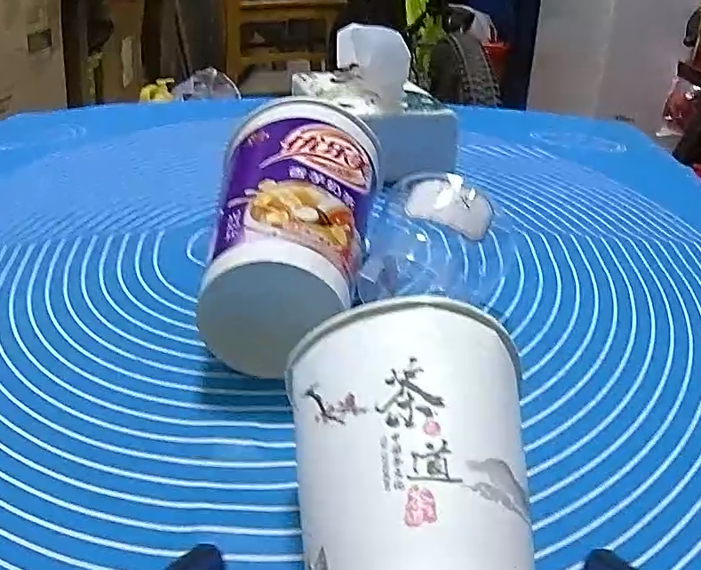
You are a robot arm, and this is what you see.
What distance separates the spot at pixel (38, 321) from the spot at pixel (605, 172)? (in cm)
About 41.2 centimetres.

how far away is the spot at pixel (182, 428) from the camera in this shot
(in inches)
About 8.6 inches.

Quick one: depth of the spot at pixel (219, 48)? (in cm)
About 199.6 centimetres.

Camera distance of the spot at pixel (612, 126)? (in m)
About 0.621 metres.

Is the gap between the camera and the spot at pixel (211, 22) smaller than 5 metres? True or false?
True.

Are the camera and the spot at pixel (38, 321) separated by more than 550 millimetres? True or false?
False.

